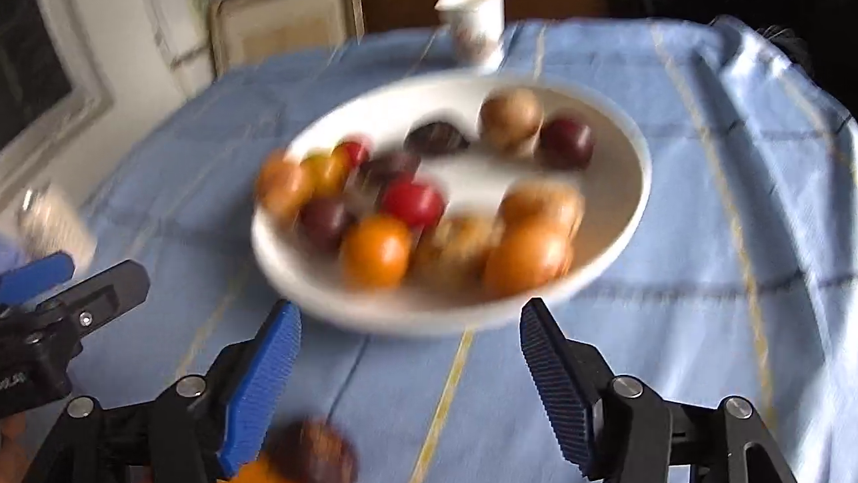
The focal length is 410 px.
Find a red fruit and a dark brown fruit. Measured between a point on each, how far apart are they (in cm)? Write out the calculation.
Red fruit: at (415, 201), depth: about 21.1 cm
Dark brown fruit: at (311, 451), depth: about 13.4 cm
Difference across the image: about 10.5 cm
Depth difference = 21.1 - 13.4 = 7.7 cm
Total distance = sqrt(difference across the image^2 + depth difference^2) = sqrt(10.5^2 + 7.7^2) = 13.0 cm
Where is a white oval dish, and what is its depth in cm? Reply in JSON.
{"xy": [615, 183], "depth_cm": 22.8}
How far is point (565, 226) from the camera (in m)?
0.19
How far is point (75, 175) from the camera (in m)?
1.01
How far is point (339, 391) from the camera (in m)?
0.18
